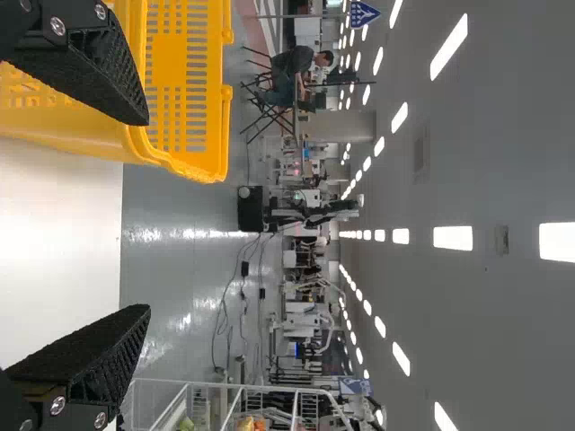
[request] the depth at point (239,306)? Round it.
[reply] ~181 in
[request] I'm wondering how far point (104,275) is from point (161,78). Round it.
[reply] ~12 in
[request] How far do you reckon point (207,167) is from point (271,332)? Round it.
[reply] ~287 in
